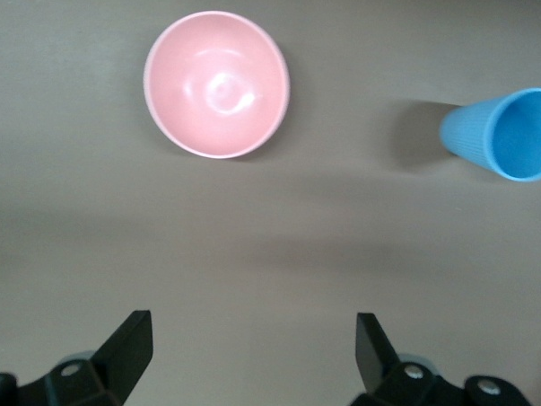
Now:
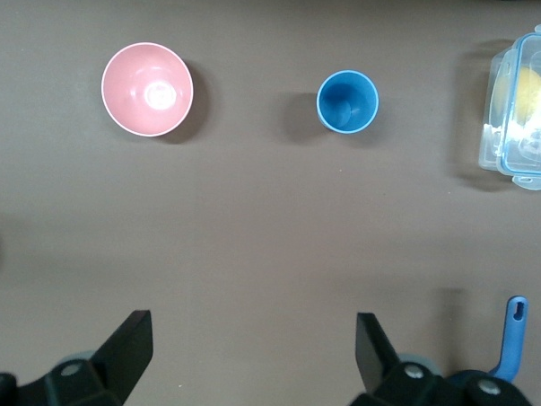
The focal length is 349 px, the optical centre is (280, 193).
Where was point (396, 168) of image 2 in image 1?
[528, 209]
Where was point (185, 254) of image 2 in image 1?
[244, 307]
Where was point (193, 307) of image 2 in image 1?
[249, 370]
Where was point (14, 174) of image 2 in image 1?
[2, 191]
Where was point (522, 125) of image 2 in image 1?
out of view
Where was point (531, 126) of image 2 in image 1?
out of view
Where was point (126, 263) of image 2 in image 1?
[163, 315]
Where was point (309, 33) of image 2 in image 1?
[448, 16]
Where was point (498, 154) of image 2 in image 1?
out of view
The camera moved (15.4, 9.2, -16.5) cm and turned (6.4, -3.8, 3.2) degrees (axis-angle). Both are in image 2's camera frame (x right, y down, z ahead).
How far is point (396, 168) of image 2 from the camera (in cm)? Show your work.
Same point in image 1: (528, 209)
Lens distortion: small
Corrected for the turn = (528, 209) rotated by (-6.4, 3.8, -3.2) degrees = (569, 235)
Disparity in x = 569 − 396 = 173 px
Pixels from centre = 569 − 280 = 289 px
Depth = (focal length × move right − pixels from centre × move ahead) ÷ disparity = (349 × 15.4 − 289 × (-16.5)) ÷ 173 = (5374.6 − (-4768.5)) ÷ 173 = 10143.1 ÷ 173 = 58.6 cm
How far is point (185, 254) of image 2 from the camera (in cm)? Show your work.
Same point in image 1: (244, 307)
Lens distortion: small
Corrected for the turn = (244, 307) rotated by (-6.4, 3.8, -3.2) degrees = (274, 353)
Disparity in y = 353 − 254 = 99 px
Pixels from centre = 353 − 193 = 160 px
Depth = (focal length × move down − pixels from centre × move ahead) ÷ disparity = (349 × 9.2 − 160 × (-16.5)) ÷ 99 = (3210.8 − (-2640)) ÷ 99 = 5850.8 ÷ 99 = 59.1 cm
